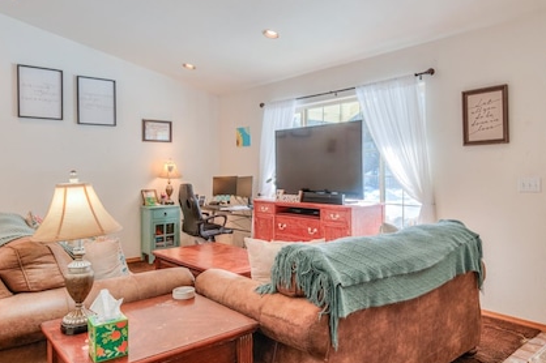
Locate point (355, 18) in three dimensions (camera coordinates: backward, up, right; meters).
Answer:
(-3.39, 1.39, 0.72)

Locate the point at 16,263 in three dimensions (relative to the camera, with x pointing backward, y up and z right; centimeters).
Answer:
(-200, -37, -116)

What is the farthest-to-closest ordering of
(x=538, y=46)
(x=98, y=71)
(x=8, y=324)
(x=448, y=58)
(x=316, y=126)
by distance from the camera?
(x=98, y=71), (x=316, y=126), (x=448, y=58), (x=538, y=46), (x=8, y=324)

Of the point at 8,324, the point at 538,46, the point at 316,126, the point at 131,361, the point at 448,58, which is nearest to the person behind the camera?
the point at 131,361

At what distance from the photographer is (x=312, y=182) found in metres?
4.49

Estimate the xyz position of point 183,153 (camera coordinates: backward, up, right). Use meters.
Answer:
(-6.06, 0.41, -1.27)

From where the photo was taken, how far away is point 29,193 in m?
4.88

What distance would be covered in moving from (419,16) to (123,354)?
3.09 meters

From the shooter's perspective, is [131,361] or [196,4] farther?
[196,4]

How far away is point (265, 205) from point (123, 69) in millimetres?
2651

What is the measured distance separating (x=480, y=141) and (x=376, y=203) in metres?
1.23

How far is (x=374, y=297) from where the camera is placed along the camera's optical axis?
1.77 meters

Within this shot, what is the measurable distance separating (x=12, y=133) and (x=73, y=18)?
1.45 metres

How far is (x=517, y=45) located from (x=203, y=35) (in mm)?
2955

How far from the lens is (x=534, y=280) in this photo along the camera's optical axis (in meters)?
2.95

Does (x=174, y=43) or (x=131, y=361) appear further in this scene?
(x=174, y=43)

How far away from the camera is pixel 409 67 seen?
3755 millimetres

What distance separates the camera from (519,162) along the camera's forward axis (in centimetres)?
301

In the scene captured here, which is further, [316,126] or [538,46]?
[316,126]

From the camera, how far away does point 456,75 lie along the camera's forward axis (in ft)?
11.1

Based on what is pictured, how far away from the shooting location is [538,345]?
2637 mm

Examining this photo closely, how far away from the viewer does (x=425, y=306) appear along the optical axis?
210 centimetres

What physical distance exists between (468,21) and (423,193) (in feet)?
4.94
